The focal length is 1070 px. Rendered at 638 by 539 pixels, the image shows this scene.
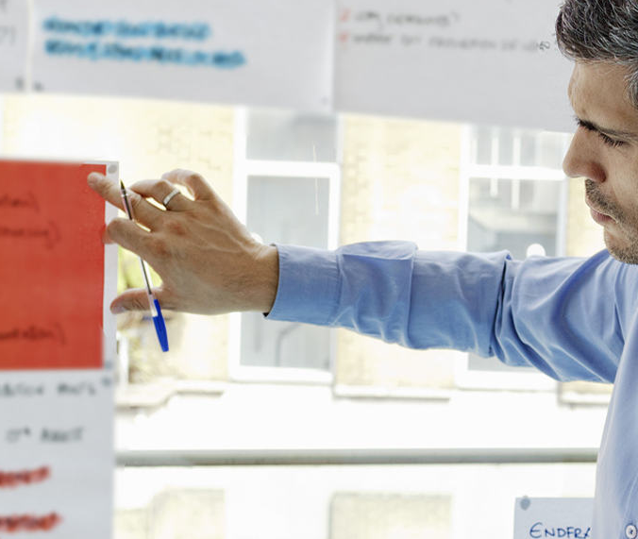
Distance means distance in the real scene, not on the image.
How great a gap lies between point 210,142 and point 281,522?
46 cm

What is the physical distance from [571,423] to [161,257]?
1.93 feet

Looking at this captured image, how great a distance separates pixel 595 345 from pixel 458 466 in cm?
27

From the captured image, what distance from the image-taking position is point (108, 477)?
119cm

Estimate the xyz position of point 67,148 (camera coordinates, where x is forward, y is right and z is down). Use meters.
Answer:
(1.17, -0.27, -0.13)

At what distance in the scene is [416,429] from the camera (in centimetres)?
131

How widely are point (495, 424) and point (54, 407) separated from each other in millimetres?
536

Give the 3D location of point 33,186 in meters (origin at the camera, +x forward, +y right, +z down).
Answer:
(1.14, -0.30, -0.09)

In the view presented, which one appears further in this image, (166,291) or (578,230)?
(578,230)

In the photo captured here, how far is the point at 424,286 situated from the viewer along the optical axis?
1162mm

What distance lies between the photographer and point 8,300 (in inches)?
45.0

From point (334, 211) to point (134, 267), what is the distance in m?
0.25

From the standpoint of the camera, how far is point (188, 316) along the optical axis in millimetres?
1239

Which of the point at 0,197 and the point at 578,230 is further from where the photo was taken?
the point at 578,230

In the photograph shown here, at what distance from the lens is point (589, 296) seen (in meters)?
1.14

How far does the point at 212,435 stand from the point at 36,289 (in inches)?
10.7

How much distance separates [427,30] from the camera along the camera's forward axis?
3.93 feet

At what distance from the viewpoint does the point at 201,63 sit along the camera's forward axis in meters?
1.15

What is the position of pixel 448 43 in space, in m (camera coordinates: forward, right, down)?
(1.20, 0.15, -0.25)

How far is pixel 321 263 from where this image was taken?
1.14 meters
